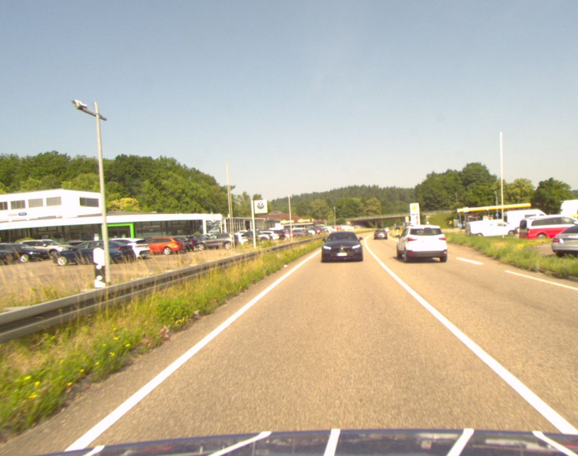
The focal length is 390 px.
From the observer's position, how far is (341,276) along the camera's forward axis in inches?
532

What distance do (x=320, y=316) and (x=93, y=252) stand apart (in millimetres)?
21547

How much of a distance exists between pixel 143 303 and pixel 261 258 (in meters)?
7.70

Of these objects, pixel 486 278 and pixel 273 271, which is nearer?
pixel 486 278

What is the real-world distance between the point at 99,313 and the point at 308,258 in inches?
662

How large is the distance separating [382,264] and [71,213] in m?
67.9

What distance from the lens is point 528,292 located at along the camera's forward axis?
899 cm

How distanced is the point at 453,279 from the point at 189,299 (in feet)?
25.9

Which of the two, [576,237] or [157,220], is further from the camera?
[157,220]

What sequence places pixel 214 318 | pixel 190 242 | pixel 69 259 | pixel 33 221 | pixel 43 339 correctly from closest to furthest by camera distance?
pixel 43 339
pixel 214 318
pixel 69 259
pixel 190 242
pixel 33 221

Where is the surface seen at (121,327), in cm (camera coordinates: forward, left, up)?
(552, 216, -132)

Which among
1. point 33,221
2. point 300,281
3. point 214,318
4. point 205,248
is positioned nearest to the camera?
point 214,318

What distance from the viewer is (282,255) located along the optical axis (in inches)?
771

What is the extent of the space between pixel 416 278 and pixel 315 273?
4.08 m

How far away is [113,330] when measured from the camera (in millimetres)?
5665

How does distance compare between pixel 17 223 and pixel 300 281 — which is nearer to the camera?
pixel 300 281

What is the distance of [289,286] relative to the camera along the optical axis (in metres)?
11.8

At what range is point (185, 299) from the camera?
25.4ft

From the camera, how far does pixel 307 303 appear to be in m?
8.92

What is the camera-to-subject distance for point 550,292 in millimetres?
8811

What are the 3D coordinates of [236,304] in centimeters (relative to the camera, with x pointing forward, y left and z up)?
(915, 112, -175)

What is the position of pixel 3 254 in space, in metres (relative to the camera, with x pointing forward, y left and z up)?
(29.98, 19.40, -1.89)

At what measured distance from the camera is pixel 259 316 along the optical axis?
7869 millimetres
